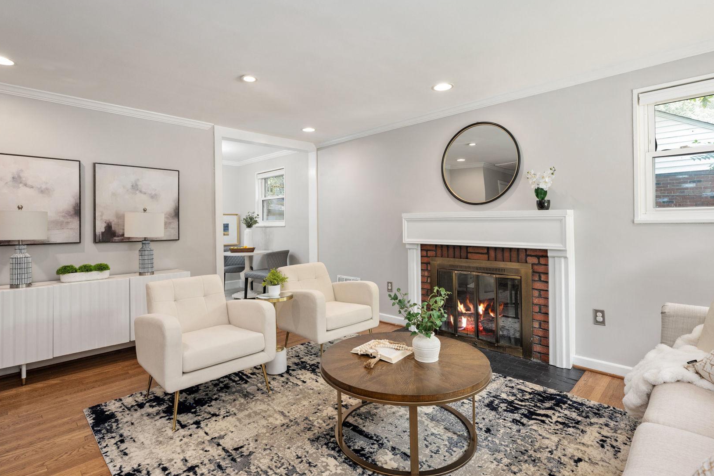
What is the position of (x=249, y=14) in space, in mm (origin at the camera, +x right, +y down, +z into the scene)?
(-606, -1258, 2067)

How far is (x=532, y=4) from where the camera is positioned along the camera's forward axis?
78.4 inches

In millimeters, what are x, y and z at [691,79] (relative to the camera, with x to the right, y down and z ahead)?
(2319, -1102, 2557)

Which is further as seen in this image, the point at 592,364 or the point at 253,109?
the point at 253,109

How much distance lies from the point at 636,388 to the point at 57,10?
3541 mm

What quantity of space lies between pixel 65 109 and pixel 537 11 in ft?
12.9

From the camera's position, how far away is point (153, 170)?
393 centimetres

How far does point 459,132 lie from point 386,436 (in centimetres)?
289

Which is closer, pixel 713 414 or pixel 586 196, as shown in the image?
pixel 713 414

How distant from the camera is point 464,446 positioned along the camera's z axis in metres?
2.12

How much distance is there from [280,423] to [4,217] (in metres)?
2.61

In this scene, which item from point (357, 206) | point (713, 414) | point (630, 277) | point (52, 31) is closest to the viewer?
point (713, 414)

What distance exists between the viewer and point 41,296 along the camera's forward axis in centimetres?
311

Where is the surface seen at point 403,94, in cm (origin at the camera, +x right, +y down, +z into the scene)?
(43, -133, 345)

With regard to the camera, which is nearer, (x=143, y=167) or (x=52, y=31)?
(x=52, y=31)

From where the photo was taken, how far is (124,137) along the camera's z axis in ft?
12.4

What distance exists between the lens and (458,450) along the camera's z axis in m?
2.07

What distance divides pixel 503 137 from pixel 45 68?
377 cm

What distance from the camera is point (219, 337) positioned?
2.68 meters

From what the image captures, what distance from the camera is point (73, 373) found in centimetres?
333

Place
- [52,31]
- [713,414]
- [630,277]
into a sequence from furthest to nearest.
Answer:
[630,277] → [52,31] → [713,414]

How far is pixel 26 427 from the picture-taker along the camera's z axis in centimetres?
241

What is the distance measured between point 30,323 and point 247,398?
1.91 m
